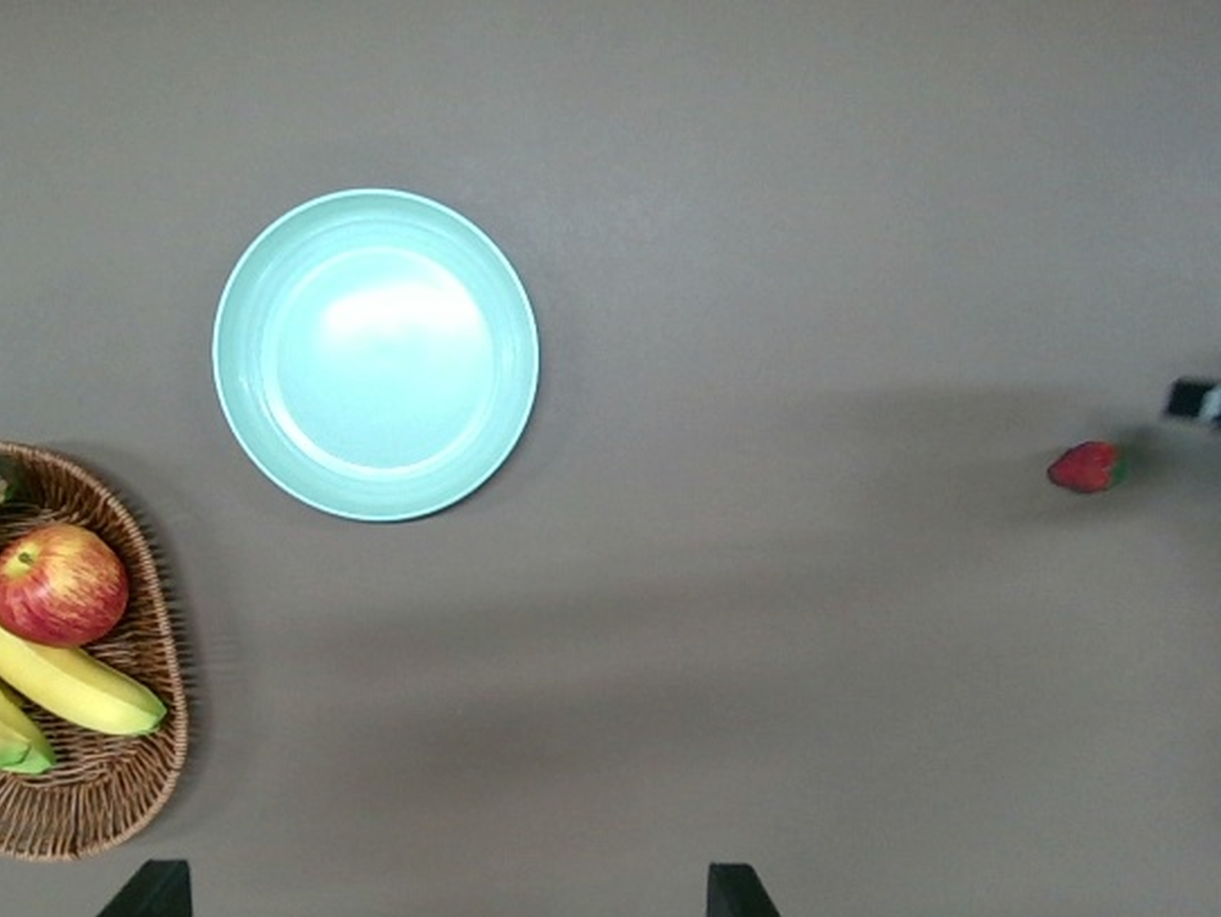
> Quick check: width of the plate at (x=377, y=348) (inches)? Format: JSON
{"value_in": 7.7}
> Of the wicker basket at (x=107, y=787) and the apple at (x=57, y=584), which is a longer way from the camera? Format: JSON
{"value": "wicker basket"}
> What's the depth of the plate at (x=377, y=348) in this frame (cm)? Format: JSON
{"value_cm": 54.6}
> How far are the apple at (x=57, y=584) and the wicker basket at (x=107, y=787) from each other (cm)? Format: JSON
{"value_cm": 16.1}
